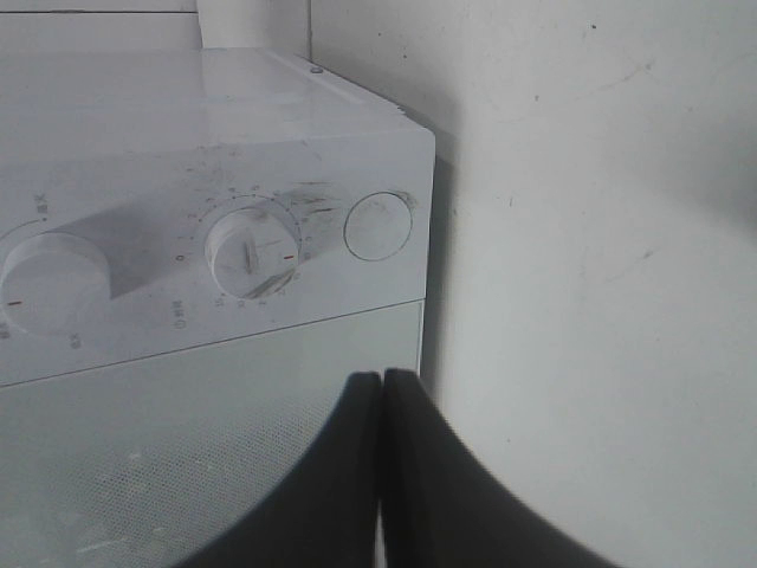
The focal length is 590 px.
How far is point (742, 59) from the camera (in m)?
0.155
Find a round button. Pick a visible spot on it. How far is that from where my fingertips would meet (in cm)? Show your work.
Where the fingertips would meet: at (379, 414), depth ≈ 12.0 cm
Round button: at (380, 224), depth ≈ 28.3 cm
Ahead = object depth - fingertip depth = 28.3 - 12.0 = 16.3 cm
Right of the fingertips ≈ 0.1 cm
Down from the fingertips ≈ -4.9 cm
Distance = sqrt(ahead^2 + right^2 + down^2) = sqrt(16.3^2 + 0.1^2 + (-4.9)^2) = 17.0 cm
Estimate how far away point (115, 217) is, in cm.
23.3
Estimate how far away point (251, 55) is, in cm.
49.0
